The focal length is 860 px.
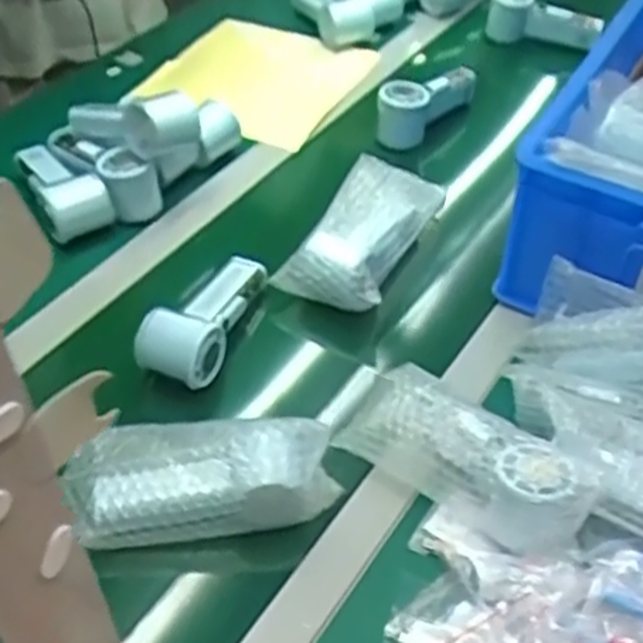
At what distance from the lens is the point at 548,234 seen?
0.719 meters

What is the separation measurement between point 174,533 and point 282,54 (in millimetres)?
770

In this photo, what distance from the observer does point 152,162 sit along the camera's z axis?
0.844 metres

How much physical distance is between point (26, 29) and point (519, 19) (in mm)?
643

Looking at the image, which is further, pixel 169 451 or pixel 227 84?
pixel 227 84

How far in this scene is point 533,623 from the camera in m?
0.532

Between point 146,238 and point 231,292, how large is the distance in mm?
235

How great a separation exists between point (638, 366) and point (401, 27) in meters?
0.693

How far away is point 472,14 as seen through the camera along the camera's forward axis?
1183mm

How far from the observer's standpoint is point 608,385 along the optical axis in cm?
65.1

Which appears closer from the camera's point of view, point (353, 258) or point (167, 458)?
point (167, 458)

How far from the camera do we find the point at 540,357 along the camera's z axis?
0.698m

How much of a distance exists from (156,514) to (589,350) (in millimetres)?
354

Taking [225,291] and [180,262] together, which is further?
[180,262]

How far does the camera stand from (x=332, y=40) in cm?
111.5

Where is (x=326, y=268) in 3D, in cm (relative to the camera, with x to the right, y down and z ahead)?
(0.5, -4.7, 76.7)

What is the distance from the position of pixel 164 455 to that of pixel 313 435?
11.2 centimetres

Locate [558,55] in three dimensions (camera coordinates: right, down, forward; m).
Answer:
(0.328, -0.367, 1.194)

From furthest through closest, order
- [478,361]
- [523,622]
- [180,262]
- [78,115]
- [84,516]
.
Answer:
[180,262]
[78,115]
[478,361]
[84,516]
[523,622]

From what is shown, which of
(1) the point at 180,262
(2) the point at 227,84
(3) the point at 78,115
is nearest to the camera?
(3) the point at 78,115

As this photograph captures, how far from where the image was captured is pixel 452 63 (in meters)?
1.301

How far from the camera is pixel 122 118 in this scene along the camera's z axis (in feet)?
2.776

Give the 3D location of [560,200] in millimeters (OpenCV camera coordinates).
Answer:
(195, -99, 701)
